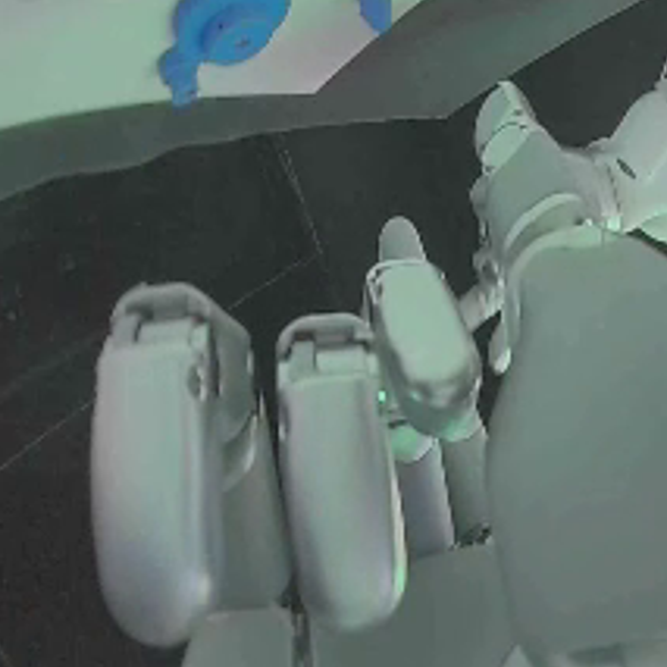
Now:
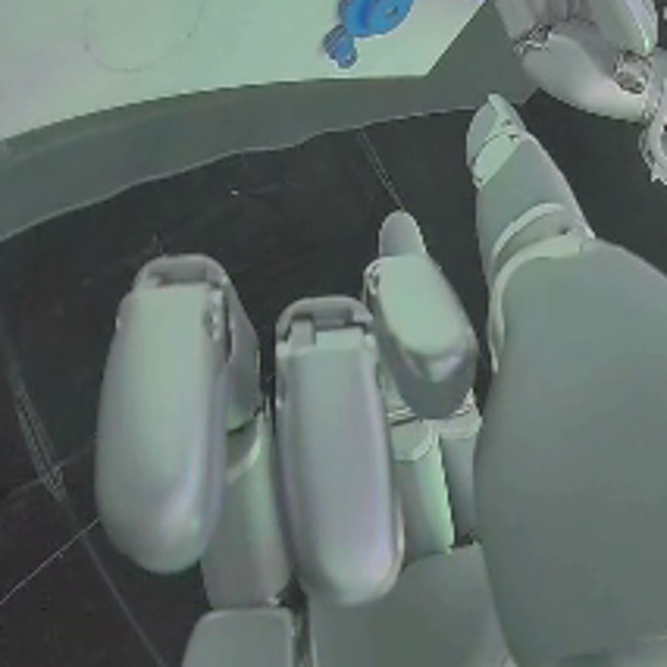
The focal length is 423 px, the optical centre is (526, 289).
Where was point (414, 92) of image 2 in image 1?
[300, 108]
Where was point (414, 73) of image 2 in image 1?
[298, 91]
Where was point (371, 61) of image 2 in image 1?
[226, 86]
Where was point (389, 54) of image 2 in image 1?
[252, 79]
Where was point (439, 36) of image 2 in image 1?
[330, 55]
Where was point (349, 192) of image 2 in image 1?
[242, 173]
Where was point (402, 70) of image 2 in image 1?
[279, 89]
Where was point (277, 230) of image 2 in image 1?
[156, 205]
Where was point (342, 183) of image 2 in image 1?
[237, 161]
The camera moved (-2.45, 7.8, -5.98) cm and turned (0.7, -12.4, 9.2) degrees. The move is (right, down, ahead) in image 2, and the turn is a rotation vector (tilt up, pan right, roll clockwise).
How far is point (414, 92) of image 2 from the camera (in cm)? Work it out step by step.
In image 1: (300, 108)
Lens distortion: too large to triangulate
Depth by eye ≈ 45.7 cm
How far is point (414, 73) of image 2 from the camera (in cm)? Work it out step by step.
In image 1: (298, 91)
Lens distortion: too large to triangulate
Depth by eye ≈ 41.6 cm
